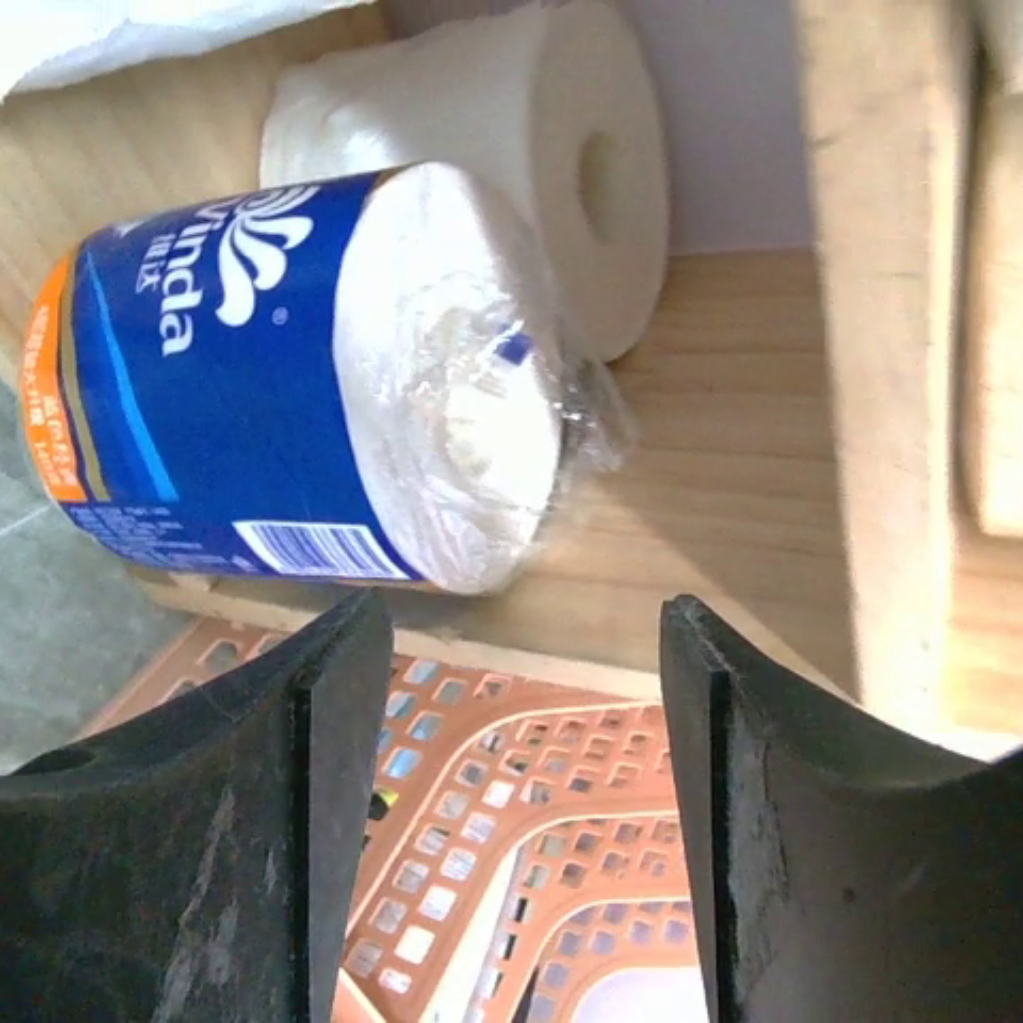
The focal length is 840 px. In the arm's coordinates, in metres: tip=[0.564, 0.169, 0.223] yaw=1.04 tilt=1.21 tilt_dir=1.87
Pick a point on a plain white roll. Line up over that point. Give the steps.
Plain white roll: pixel (536, 96)
Spot straight below the gripper: (99, 539)
Error right in the image ≈ 0.089 m
Error up in the image ≈ 0.122 m
Image right, in the arm's axes = (cos(yaw), sin(yaw)) = (cos(1.04), sin(1.04)) = (0.506, 0.862)
Image up, in the arm's axes = (-sin(yaw), cos(yaw)) = (-0.862, 0.506)
Move = error right × image right + error up × image up = 0.089 × (0.506, 0.862) + 0.122 × (-0.862, 0.506) = (-0.060, 0.138) m
Goal = tip + move = (0.564, 0.169) + (-0.060, 0.138) = (0.504, 0.307) m
Distance to move = √((-0.060)² + 0.138²) = 0.150 m
Lined up to begin with (within 0.02 m)? 0.150 ≥ 0.02, so no
